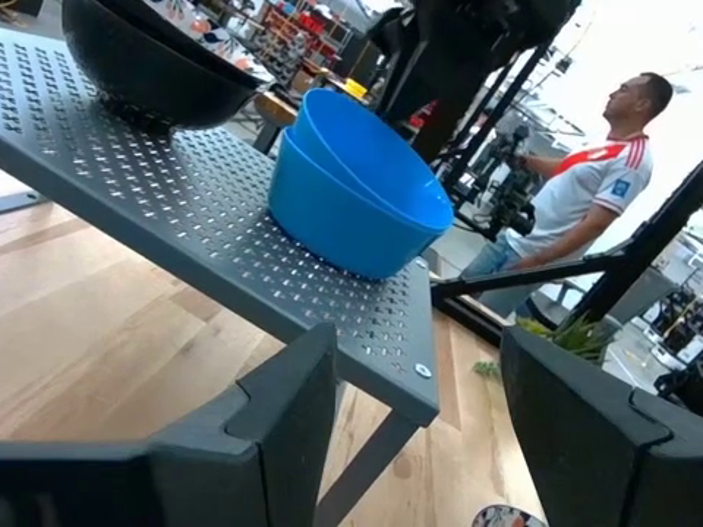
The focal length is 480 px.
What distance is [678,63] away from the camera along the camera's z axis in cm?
300.9

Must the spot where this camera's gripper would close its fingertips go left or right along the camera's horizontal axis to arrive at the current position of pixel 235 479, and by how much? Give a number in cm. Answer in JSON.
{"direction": "left", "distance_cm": 3.0}

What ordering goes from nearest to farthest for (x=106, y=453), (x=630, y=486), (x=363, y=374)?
(x=106, y=453)
(x=630, y=486)
(x=363, y=374)

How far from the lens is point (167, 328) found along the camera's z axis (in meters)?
0.38

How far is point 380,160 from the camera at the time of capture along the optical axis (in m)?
0.35

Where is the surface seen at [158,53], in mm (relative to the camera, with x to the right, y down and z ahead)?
(-102, -112, 259)

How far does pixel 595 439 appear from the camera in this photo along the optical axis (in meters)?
0.07

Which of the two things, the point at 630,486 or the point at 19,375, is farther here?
the point at 19,375

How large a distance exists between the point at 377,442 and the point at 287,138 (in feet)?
0.58

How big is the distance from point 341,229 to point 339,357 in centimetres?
8.2

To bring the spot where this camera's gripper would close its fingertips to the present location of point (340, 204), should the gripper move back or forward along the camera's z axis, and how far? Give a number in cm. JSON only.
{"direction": "forward", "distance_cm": 15.4}

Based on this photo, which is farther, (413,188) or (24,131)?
(413,188)

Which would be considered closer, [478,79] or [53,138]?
[53,138]

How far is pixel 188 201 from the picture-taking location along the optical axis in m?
0.26

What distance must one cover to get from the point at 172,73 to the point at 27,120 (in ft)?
0.24

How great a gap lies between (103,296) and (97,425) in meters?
0.12

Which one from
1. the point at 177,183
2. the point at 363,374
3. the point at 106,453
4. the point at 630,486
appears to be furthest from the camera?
the point at 177,183

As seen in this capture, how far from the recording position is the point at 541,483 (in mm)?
84

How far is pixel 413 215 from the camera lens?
336mm

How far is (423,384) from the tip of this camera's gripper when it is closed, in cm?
13.1

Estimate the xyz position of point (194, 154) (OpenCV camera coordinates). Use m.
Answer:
(-0.104, -0.073, 0.324)

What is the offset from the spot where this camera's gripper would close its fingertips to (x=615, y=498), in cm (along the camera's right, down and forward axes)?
(1.8, 1.2, -4.7)

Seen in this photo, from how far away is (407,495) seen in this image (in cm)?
37.0

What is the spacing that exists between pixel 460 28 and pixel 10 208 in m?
0.37

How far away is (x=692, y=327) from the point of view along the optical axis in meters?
3.00

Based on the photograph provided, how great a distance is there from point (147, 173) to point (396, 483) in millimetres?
289

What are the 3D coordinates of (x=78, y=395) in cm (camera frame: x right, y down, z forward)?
(-15.9, 7.7, 28.6)
